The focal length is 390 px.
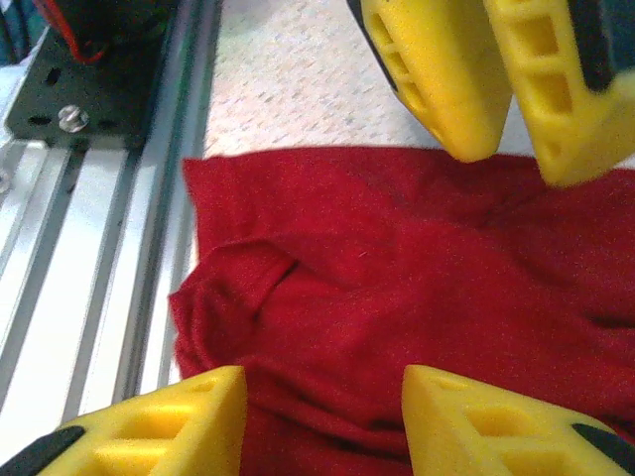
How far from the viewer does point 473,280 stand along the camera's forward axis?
142 mm

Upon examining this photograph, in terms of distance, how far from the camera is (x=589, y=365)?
0.133 m

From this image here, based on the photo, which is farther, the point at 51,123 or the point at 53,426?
the point at 51,123

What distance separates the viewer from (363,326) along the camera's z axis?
0.136m

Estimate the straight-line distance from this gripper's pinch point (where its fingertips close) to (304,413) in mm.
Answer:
48

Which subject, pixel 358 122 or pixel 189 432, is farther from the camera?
pixel 358 122

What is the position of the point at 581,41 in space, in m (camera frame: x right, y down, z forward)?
(0.043, -0.033, 0.062)

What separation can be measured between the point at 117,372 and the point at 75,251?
0.209 feet

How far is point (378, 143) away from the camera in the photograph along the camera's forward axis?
23.8 centimetres

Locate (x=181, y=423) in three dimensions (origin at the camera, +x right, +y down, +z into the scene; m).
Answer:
(-0.025, 0.033, 0.071)

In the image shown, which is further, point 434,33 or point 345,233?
point 345,233

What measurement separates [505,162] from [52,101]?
26.1 centimetres

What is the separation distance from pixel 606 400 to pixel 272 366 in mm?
112

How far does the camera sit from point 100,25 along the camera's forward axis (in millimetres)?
224

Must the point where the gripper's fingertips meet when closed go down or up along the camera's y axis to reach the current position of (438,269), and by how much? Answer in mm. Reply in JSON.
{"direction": "up", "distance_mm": 25}

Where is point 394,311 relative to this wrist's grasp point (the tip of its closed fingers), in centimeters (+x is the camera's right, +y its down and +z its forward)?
(2.5, -1.0, 4.4)

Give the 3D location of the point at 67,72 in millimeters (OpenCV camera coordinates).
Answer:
(-146, -98, 223)

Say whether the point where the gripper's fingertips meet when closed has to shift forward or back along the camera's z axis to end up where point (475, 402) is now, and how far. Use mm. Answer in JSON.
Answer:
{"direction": "back", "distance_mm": 22}

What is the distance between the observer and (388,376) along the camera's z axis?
13.2cm

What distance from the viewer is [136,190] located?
0.668ft

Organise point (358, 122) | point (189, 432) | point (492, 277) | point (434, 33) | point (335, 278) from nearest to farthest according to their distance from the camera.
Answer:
point (189, 432) → point (434, 33) → point (492, 277) → point (335, 278) → point (358, 122)

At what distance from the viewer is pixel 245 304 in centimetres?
16.6

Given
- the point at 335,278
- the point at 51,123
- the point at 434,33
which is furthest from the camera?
the point at 51,123

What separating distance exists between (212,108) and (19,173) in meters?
0.108

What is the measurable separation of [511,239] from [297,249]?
96 millimetres

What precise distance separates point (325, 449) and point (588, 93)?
5.02 inches

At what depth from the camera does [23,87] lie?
0.215m
